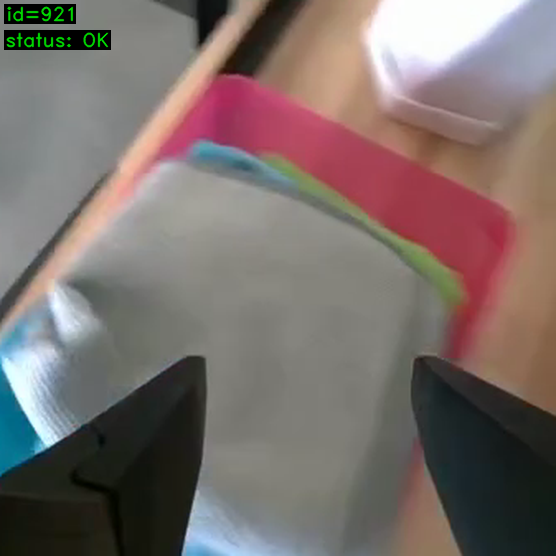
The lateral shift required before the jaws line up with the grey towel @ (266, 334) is 12 mm left.
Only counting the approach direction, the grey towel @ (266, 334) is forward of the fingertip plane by 85 mm.
